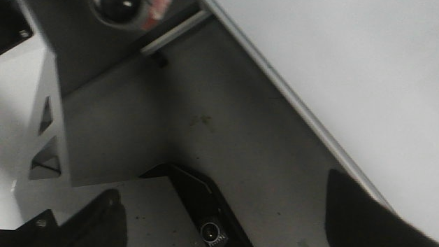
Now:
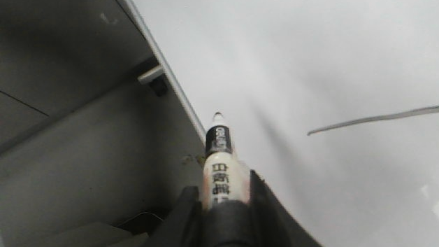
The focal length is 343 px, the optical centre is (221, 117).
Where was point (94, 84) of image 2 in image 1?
[100, 56]
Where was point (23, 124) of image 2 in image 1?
hidden
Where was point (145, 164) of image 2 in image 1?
[154, 129]
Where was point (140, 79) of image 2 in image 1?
[143, 51]
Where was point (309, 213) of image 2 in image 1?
[335, 48]
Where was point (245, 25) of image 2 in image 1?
out of view
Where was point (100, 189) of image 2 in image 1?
[112, 155]
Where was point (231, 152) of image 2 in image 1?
out of view
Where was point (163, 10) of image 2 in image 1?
out of view
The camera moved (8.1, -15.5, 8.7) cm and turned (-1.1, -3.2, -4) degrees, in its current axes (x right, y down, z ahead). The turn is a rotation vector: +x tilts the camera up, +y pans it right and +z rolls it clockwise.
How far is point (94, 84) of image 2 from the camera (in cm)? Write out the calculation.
Same point in image 1: (100, 56)
Lens distortion: small
Corrected for the turn = (100, 56) rotated by (1.1, 3.2, 4) degrees = (125, 43)
Parallax in y = 43 − 84 = -41 px
Pixels from centre = 43 − 117 = -74 px
Depth = (focal length × move down − pixels from centre × move ahead) / parallax = (343 × (-15.5) − (-74) × 8.7) / (-41) = (-5316.5 − (-643.8)) / (-41) = -4672.7 / (-41) = 114.0 cm
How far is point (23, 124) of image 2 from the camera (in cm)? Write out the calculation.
Same point in image 1: hidden, so can't triangulate
Estimated depth ≈ 115.6 cm
